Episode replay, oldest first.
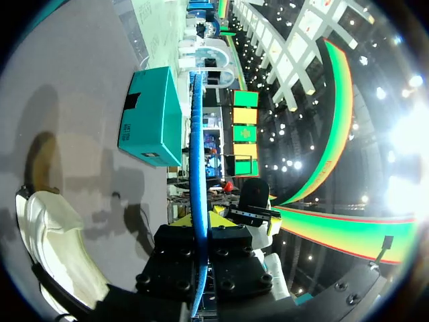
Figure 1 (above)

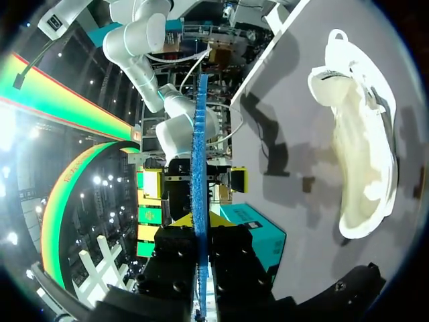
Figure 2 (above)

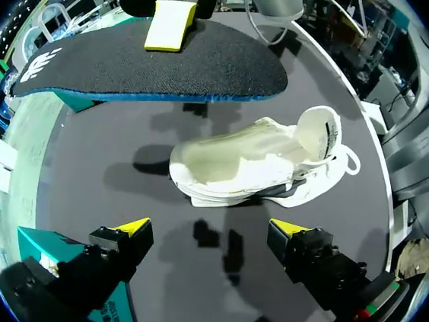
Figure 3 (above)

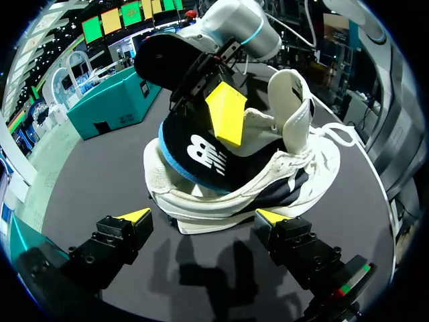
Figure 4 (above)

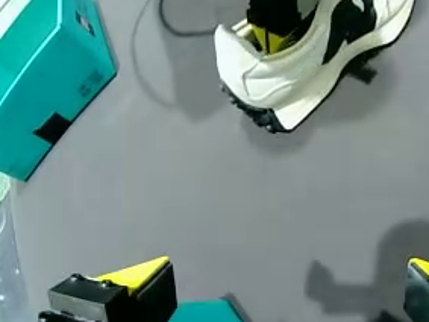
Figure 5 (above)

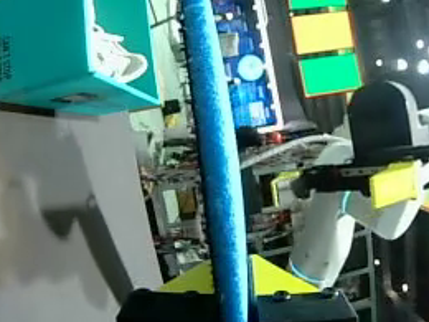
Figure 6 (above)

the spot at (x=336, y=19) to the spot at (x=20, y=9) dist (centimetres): 727
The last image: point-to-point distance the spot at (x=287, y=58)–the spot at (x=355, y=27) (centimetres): 168
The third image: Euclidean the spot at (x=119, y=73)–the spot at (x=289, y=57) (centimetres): 51
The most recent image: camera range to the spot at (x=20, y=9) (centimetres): 33
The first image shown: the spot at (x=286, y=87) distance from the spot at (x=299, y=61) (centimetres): 138
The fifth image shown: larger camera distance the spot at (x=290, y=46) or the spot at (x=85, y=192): spot at (x=85, y=192)
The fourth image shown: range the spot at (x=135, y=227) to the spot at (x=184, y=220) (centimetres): 8
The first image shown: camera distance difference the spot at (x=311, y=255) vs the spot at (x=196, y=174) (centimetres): 330
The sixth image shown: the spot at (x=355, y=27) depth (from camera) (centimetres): 661
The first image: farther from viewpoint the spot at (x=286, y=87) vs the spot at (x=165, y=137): spot at (x=286, y=87)
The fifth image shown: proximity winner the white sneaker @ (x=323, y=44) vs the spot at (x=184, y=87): white sneaker @ (x=323, y=44)
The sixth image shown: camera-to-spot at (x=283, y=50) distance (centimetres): 678
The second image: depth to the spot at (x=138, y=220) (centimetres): 622
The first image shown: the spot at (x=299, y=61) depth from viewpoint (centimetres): 350
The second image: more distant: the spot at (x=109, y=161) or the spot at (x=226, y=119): spot at (x=109, y=161)
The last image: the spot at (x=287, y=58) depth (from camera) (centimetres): 679
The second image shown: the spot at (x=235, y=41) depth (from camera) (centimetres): 190
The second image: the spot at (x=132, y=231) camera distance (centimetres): 585
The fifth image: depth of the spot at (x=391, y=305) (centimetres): 22
